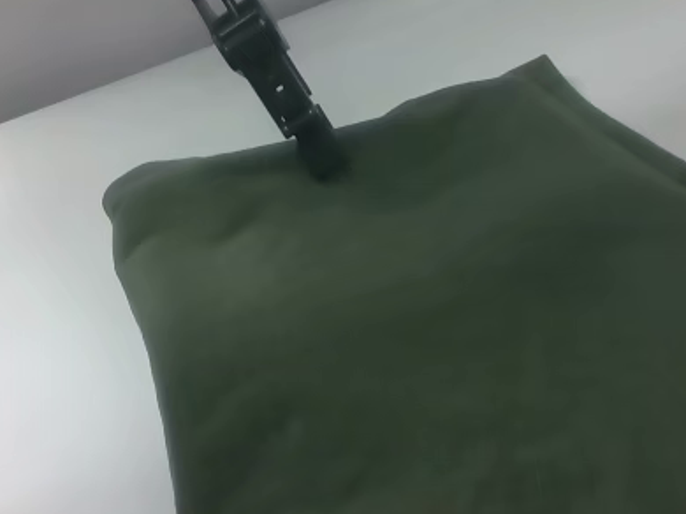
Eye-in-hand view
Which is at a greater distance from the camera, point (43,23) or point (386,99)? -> point (43,23)
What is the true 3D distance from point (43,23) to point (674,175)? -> 47.6 cm
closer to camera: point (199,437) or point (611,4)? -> point (199,437)
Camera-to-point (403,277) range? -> 42.2 cm
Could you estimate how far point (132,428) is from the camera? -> 40.9 cm
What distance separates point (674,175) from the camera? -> 44.1 cm
